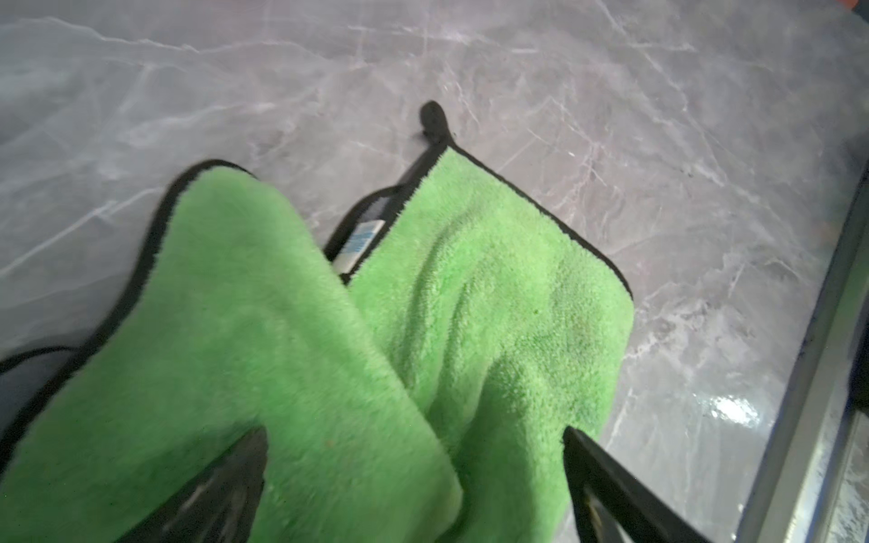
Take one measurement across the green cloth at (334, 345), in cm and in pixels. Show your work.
Actual size ≈ 22.1 cm
Opposite edges: (104, 346), (625, 345)
Apparent size = √((625 − 104)² + (346 − 345)²) = 521 px
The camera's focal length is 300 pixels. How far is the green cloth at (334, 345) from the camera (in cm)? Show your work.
Distance from the camera = focal length × actual size ÷ apparent size = 300 × 22.1 ÷ 521 = 12.7 cm
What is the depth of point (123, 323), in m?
0.115
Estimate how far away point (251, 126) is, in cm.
15.7
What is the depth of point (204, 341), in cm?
10.9
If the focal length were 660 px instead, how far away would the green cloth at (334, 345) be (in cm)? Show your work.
Distance from the camera = focal length × actual size ÷ apparent size = 660 × 22.1 ÷ 521 = 28.0 cm
